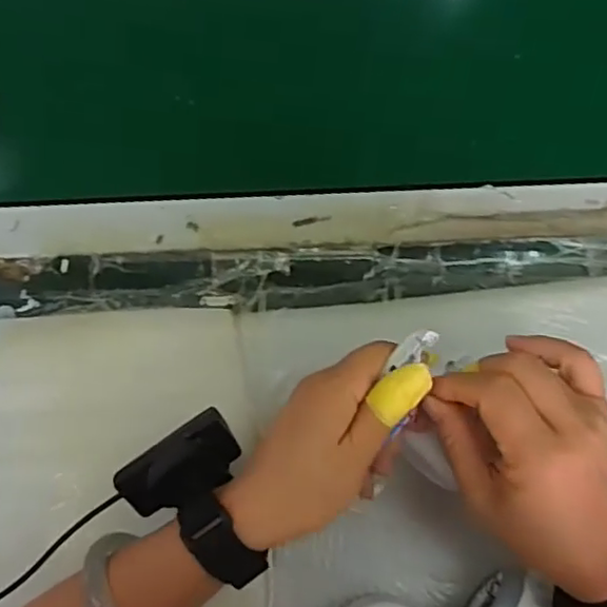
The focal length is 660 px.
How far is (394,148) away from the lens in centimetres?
81.7

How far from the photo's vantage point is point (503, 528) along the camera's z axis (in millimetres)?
327

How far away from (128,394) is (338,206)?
7.97 inches

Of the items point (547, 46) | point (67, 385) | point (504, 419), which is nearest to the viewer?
point (504, 419)

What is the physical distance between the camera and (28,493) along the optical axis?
418 millimetres

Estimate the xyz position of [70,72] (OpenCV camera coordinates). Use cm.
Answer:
(-28.3, -27.7, 81.2)

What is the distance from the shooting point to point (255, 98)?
0.844m

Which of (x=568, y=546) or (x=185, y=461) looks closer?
(x=568, y=546)

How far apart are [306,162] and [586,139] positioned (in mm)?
324

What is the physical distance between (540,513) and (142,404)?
262mm

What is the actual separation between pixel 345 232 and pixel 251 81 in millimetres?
434

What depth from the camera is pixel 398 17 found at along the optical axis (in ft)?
2.508

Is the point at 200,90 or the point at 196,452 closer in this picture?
the point at 196,452

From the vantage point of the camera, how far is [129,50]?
81.9 centimetres

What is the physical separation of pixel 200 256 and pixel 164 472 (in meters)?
0.176

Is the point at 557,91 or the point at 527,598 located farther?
the point at 557,91

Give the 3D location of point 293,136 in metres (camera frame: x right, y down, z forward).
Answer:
(-0.014, -0.208, 0.850)

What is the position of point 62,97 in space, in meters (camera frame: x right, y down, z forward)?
(-0.296, -0.251, 0.820)

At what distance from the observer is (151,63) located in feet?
2.726

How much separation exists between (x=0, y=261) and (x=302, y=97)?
0.475 metres

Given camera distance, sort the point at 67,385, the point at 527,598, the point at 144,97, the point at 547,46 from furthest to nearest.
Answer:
the point at 144,97, the point at 547,46, the point at 67,385, the point at 527,598

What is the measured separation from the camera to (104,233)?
48.1 centimetres

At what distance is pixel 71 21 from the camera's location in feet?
2.588
